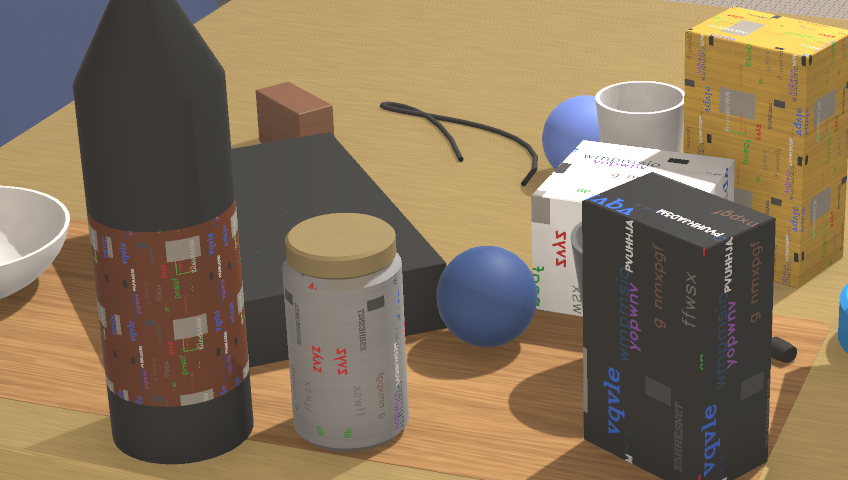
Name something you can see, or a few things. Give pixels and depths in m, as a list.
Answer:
- ball (487, 296): 1.394 m

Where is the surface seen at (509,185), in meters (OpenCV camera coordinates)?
(0.066, -0.042, 1.675)

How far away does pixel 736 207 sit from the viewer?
1234mm

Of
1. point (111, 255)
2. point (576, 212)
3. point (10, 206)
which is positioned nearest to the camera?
point (111, 255)

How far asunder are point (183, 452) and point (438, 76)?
2.191 feet

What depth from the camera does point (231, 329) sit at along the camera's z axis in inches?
51.06

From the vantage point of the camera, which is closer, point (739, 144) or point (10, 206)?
point (739, 144)

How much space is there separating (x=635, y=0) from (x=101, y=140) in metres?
0.933

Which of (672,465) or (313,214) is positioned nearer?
(672,465)

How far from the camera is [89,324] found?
1.486m

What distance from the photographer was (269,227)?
150.1 cm

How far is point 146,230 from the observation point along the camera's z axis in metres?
1.246

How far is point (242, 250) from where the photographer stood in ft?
4.818

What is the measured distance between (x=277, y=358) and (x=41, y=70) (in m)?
0.674

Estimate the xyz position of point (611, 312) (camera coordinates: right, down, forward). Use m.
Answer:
(0.109, 0.042, 1.262)

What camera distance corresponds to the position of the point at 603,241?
1.248 meters

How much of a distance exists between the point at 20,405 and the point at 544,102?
0.614 m

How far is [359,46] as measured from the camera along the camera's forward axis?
1.975m
